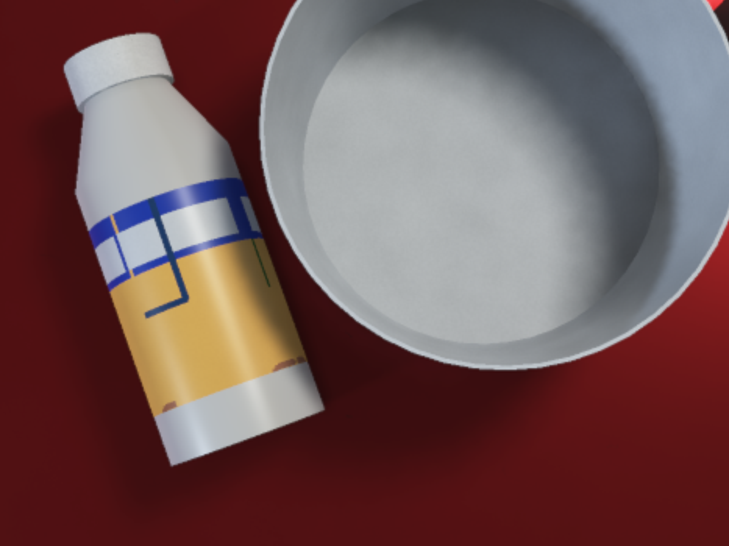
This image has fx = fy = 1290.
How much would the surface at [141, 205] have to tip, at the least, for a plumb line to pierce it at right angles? 10 degrees.
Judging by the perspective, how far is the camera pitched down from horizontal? 85 degrees.
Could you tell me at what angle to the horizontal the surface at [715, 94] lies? 84 degrees.
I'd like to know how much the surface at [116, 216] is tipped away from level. 31 degrees.
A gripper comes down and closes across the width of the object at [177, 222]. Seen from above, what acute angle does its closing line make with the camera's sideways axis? 20 degrees.
